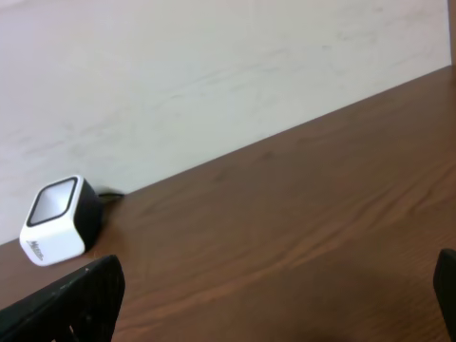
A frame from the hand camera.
**Question:** Estimate depth: the scanner at column 60, row 221.
**Answer:** 44.0 cm

**Question:** For a 7 cm opening, is the scanner at column 60, row 221 narrow enough? (Y/N)
**Answer:** N

